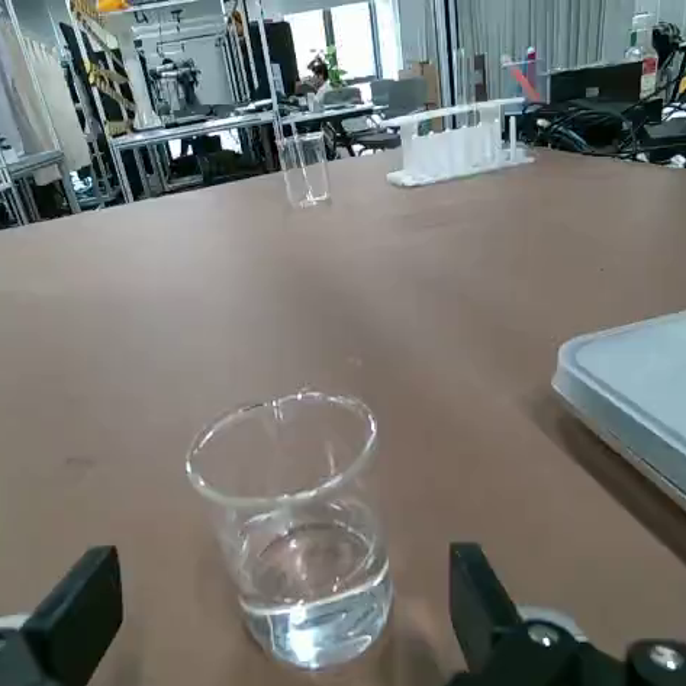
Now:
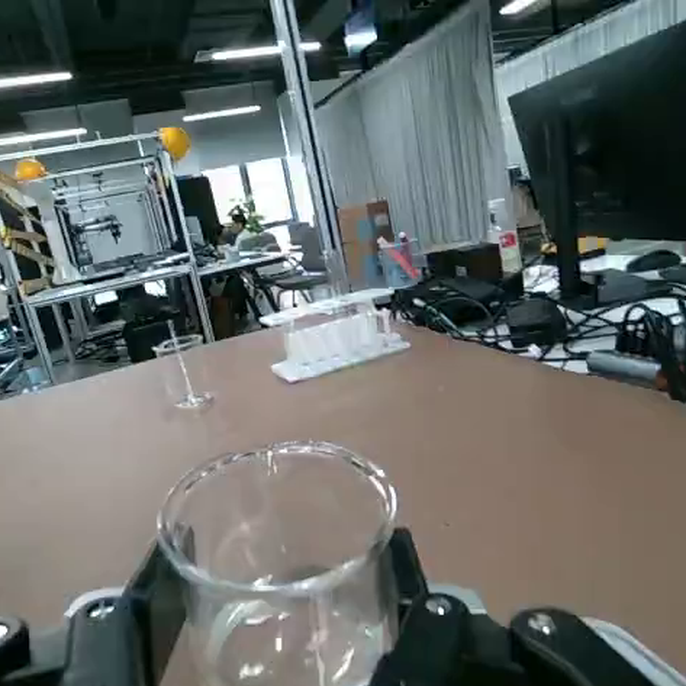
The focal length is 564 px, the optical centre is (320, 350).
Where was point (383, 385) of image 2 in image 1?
[510, 187]
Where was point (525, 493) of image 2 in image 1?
[684, 251]
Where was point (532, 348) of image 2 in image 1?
[677, 160]
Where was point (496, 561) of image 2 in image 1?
[660, 291]
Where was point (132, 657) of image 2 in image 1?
on the gripper
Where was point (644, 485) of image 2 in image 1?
out of view
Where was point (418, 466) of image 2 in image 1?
[562, 236]
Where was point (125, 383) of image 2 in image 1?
[234, 193]
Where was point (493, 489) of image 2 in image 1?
[648, 249]
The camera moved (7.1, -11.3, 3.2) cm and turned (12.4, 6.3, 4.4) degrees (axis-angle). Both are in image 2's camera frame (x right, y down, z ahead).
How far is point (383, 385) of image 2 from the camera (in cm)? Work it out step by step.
Match in image 1: (510, 187)
Lens distortion: small
With the camera's turn undone = (510, 187) rotated by (-12.4, -6.3, -4.4) degrees = (430, 305)
Shift in y = 305 − 385 = -80 px
Pixels from centre = 305 − 350 = -45 px
Depth = (focal length × move down − pixels from centre × move ahead) / shift = (564 × (-11.3) − (-45) × 3.2) / (-80) = (-6373.2 − (-144)) / (-80) = -6229.2 / (-80) = 77.9 cm
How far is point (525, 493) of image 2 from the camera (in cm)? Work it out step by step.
Match in image 1: (684, 251)
Lens distortion: small
With the camera's turn undone = (684, 251) rotated by (-12.4, -6.3, -4.4) degrees = (593, 353)
Shift in y = 353 − 493 = -140 px
Pixels from centre = 353 − 350 = 3 px
Depth = (focal length × move down − pixels from centre × move ahead) / shift = (564 × (-11.3) − 3 × 3.2) / (-140) = (-6373.2 − 9.6) / (-140) = -6382.8 / (-140) = 45.6 cm
